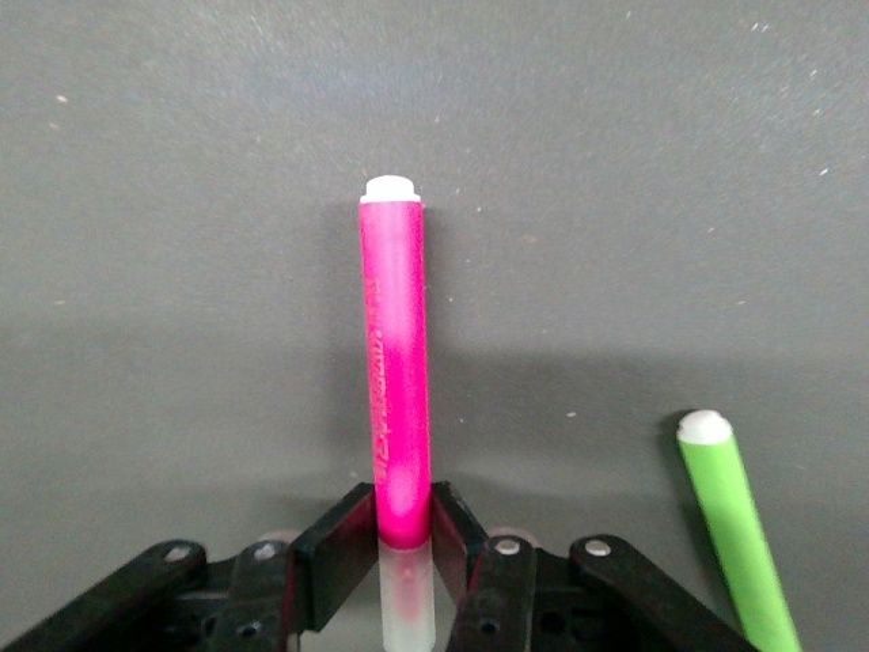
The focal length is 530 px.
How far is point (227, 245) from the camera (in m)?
0.15
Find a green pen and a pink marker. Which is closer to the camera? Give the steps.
Green pen: pixel (708, 442), depth ≈ 15.9 cm
Pink marker: pixel (390, 209), depth ≈ 11.8 cm
Compare the depths: 11.8 < 15.9
Answer: pink marker
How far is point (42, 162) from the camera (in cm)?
15.0
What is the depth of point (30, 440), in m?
0.17
